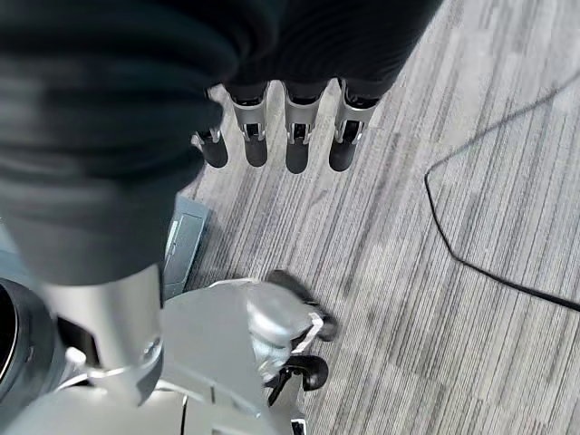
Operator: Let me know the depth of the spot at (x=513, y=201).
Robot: 570 millimeters.
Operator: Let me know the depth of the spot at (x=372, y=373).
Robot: 568 millimeters.
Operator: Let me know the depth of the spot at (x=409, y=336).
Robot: 569 millimeters.
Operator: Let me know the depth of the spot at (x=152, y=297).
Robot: 71 millimeters.
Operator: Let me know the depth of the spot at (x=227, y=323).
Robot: 219 millimeters.
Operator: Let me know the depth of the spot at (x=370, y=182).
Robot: 608 millimeters.
